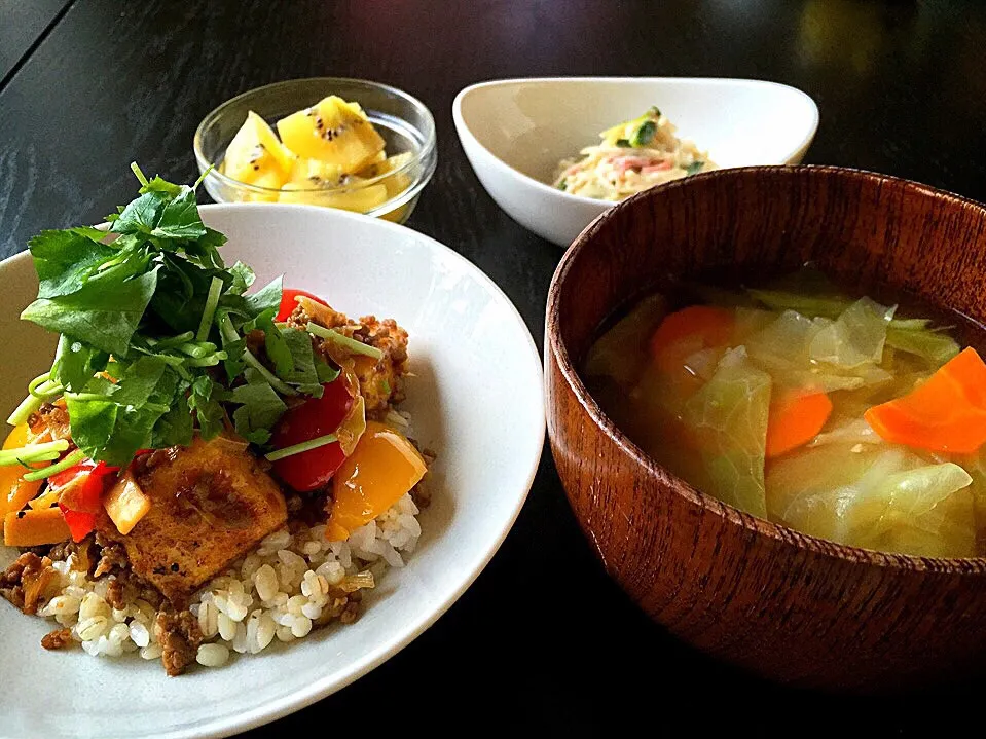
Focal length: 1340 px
Is the pan-fried tofu slice at pixel <197, 514> further back in the scene than the white ceramic bowl at pixel <594, 105>? Reply YES or NO.
Answer:
NO
What distance is the boiled cabbage piece at pixel <875, 499> from the camera at? Measure in centimetres. Reply in plain English.
Answer:
Approximately 31.4 cm.
Is the glass bowl at pixel <305, 94> set back farther from the camera than the green herb garnish? Reply YES or NO.
Answer:
YES
Distance of the point at <720, 193> from the lens? Measure in centimetres. Reply in plain English.
Answer:
About 35.0 cm from the camera.
What is the direct line distance between the boiled cabbage piece at pixel <875, 499> and the green herb garnish at pixel <159, 331>? Measure in centimetres. Reply in plain English.
Answer:
The distance is about 19.0 cm.
